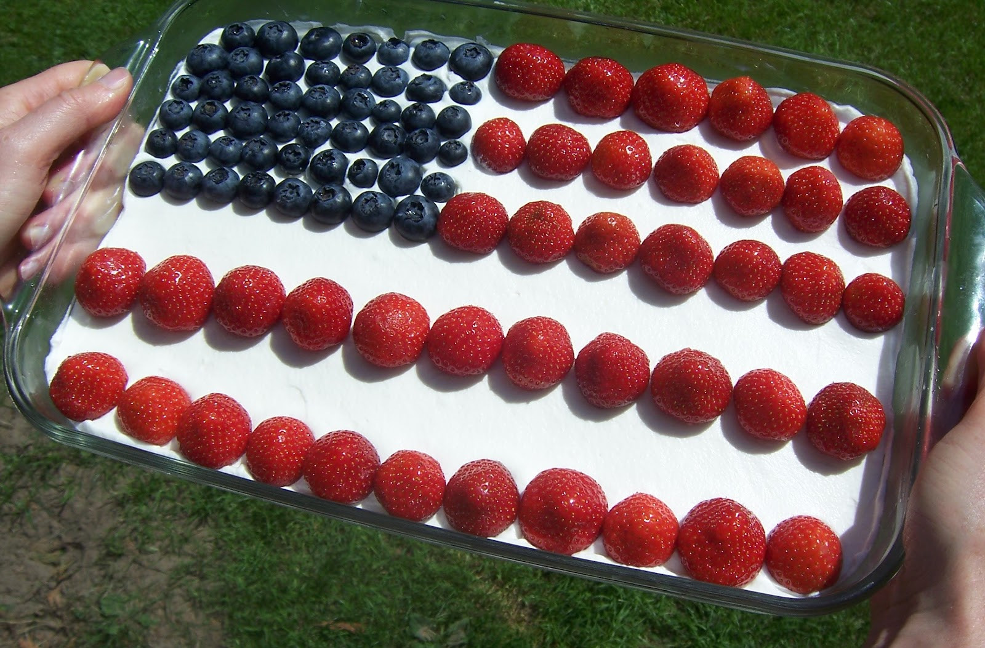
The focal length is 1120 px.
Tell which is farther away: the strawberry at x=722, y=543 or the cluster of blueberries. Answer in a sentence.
The cluster of blueberries sits farther back.

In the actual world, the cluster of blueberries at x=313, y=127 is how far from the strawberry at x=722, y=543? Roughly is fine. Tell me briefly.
Looks like 0.24 m.

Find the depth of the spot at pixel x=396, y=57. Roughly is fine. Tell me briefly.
Approximately 0.50 m.

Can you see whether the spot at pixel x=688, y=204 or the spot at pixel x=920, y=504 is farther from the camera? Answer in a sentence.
It would be the spot at pixel x=688, y=204.

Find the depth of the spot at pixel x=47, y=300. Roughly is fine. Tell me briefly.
Close to 0.46 m.

